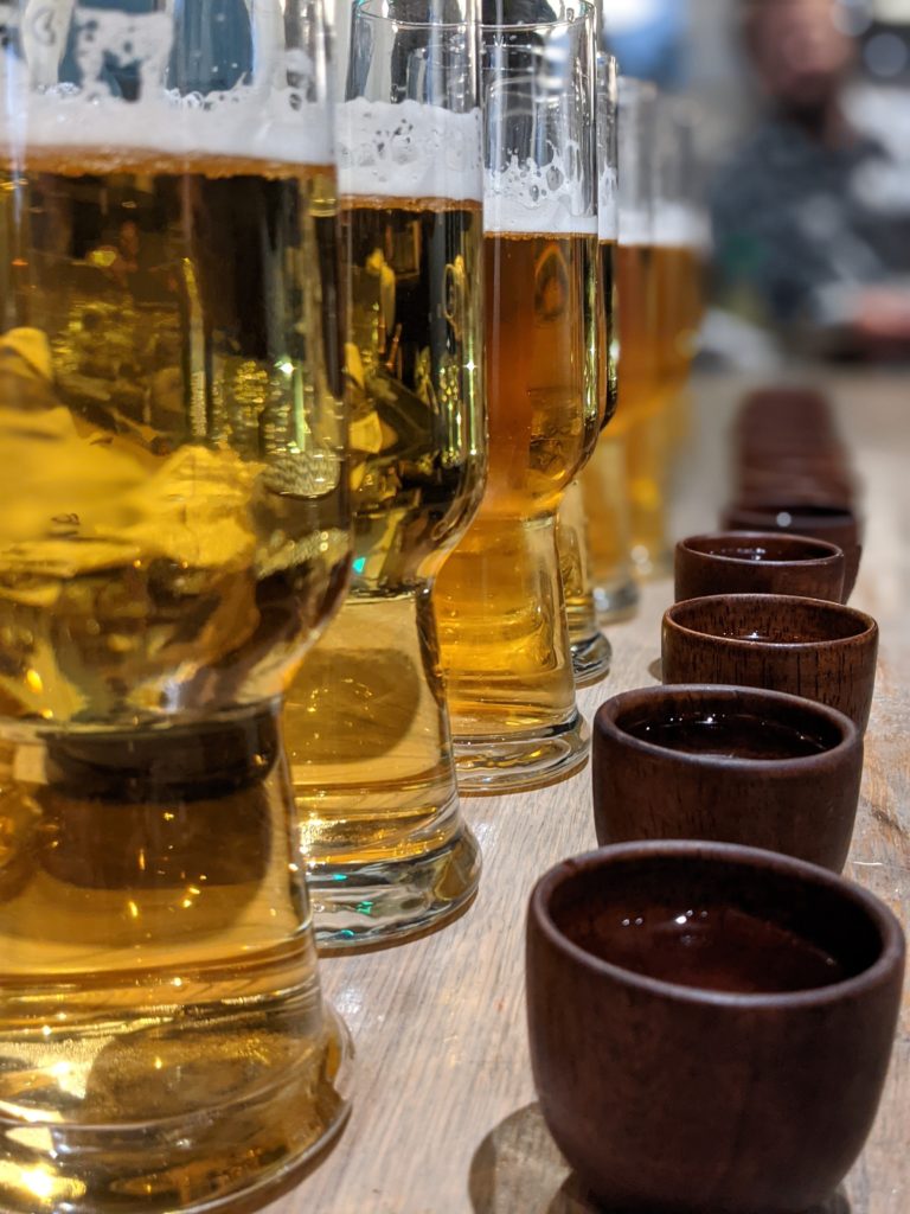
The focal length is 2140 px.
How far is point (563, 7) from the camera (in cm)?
53.4
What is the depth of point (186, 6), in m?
0.36
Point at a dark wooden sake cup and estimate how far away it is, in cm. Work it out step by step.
Pixel: (725, 770)
Endpoints: (593, 755), (857, 787)
Span in pixels = √((857 - 593)² + (787 - 755)²) = 266 px
Physical span ≈ 5.2 cm
Depth = focal length × physical span / span in pixels = 2140 × 5.2 / 266 = 41.8 cm
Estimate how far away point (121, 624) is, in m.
0.37
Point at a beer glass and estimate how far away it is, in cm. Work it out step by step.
Pixel: (609, 443)
Endpoints: (604, 55), (609, 618)
Span in pixels = √((609 - 604)² + (618 - 55)²) = 563 px
Physical span ≈ 18.5 cm
Depth = focal length × physical span / span in pixels = 2140 × 18.5 / 563 = 70.3 cm
